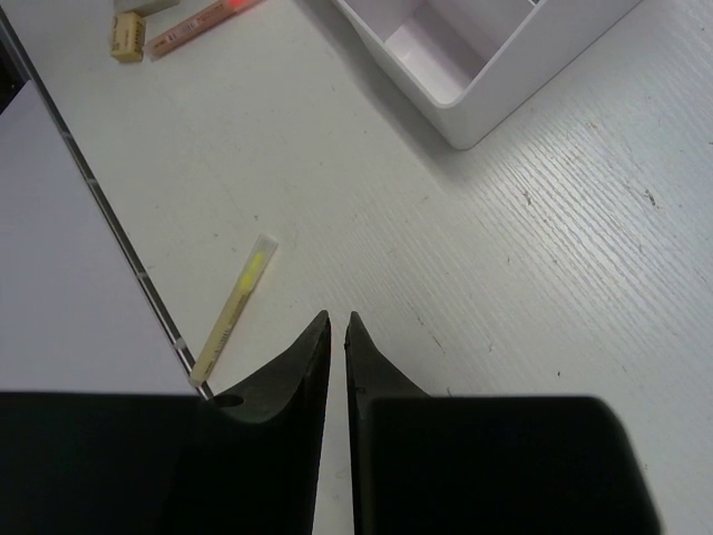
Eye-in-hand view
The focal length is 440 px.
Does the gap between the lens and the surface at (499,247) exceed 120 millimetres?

yes

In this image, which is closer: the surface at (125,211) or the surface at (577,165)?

surface at (577,165)

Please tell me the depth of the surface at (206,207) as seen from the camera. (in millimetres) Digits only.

319

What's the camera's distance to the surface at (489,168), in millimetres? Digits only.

255

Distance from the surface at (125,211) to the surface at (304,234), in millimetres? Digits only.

160

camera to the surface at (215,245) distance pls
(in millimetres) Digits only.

315

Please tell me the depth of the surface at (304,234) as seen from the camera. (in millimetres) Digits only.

293

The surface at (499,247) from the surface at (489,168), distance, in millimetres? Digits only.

47

